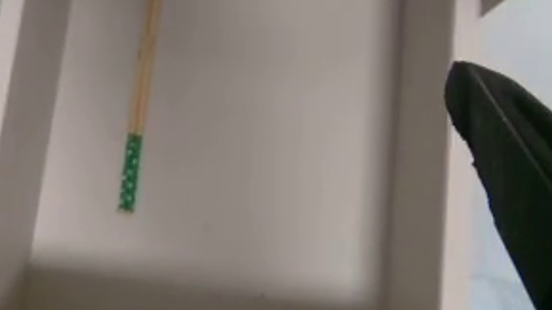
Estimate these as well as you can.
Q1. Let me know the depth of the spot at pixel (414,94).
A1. 21.0 in

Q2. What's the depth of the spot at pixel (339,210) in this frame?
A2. 23.1 in

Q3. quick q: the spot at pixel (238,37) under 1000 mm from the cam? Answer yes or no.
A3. yes

